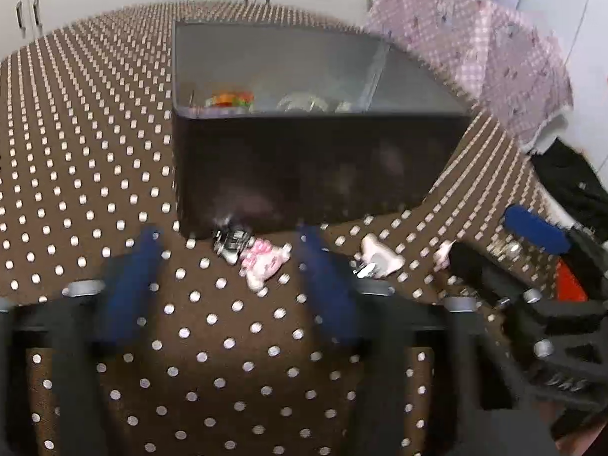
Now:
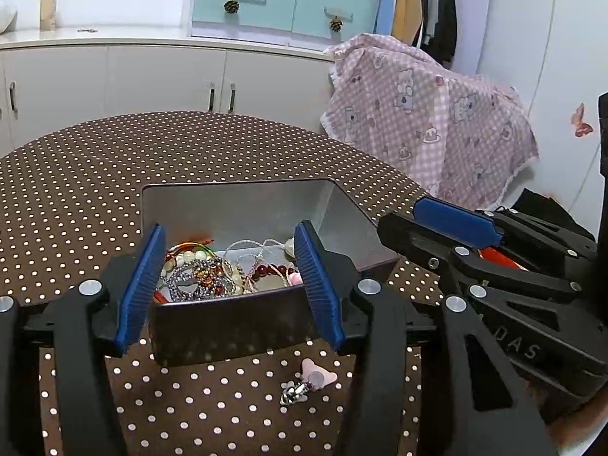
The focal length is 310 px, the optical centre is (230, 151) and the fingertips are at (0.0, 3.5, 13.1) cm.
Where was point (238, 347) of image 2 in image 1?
[284, 219]
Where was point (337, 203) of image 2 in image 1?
[393, 66]
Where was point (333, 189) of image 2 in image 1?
[389, 51]
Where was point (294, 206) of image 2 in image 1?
[345, 72]
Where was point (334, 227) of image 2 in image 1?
[390, 93]
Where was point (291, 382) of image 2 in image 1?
[353, 262]
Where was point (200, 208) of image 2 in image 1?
[241, 60]
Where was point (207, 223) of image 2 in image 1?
[248, 81]
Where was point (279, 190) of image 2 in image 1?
[330, 46]
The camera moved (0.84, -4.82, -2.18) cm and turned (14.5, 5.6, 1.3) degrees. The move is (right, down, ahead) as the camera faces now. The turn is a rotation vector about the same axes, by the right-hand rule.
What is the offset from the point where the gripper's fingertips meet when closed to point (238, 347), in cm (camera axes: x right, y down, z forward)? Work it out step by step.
Match in image 1: (284, 219)
Lens distortion: too large to triangulate
Depth ≈ 14.4 cm
Right of the camera ≈ 0.5 cm
Down from the camera ≈ 10.7 cm
Offset = (right, down, depth) − fingertips = (0.5, 10.7, 14.4) − (0.0, 3.5, 13.1) = (0.5, 7.2, 1.3) cm
Between the fingers? no
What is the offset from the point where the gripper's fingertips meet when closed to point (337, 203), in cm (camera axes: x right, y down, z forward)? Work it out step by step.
Match in image 1: (393, 66)
Lens distortion: too large to triangulate
Depth ≈ 21.7 cm
Right of the camera ≈ 7.9 cm
Down from the camera ≈ 3.8 cm
Offset = (right, down, depth) − fingertips = (7.9, 3.8, 21.7) − (0.0, 3.5, 13.1) = (7.9, 0.3, 8.6) cm
Between the fingers? no
